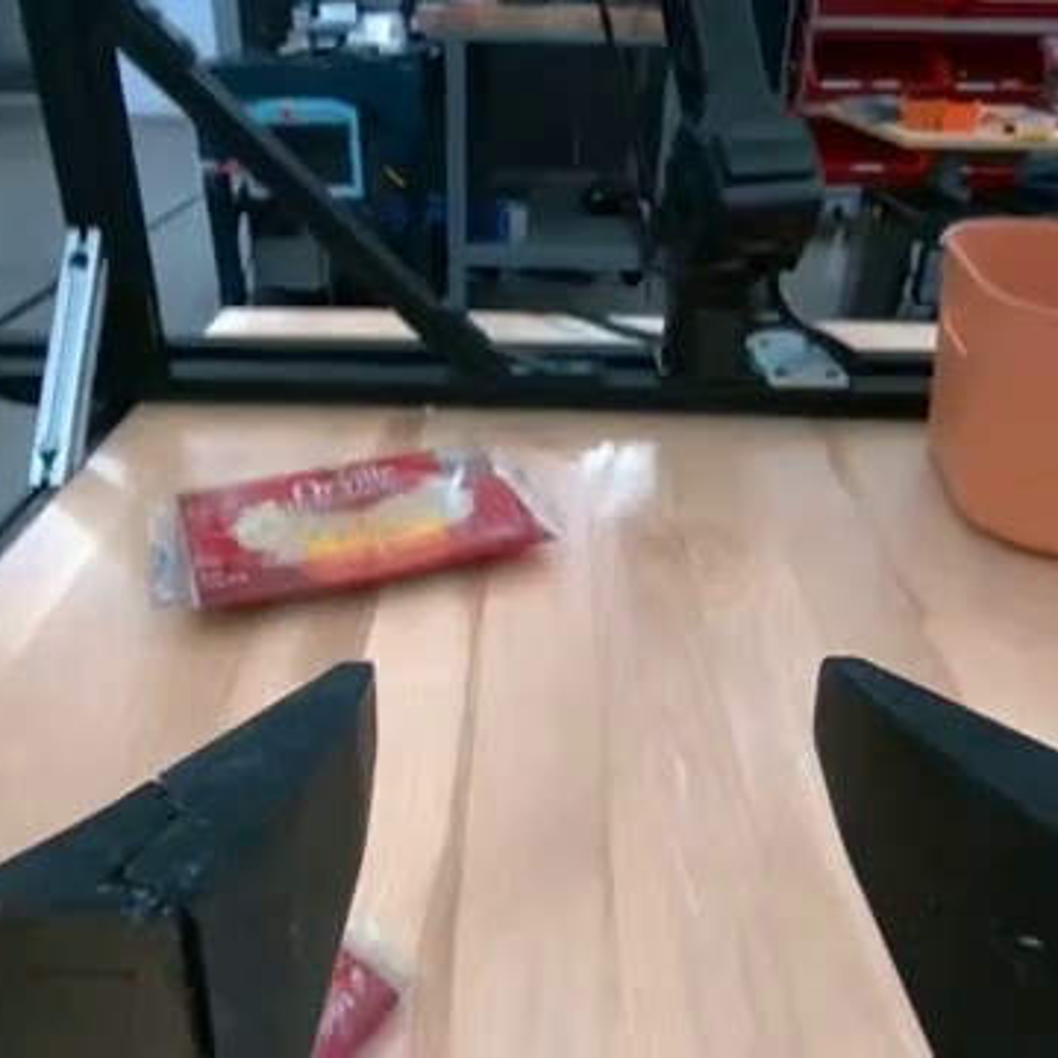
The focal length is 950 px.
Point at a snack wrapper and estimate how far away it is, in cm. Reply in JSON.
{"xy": [421, 512], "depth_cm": 44.1}
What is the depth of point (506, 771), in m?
0.32
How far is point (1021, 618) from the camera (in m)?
0.40
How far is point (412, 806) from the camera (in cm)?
30.9
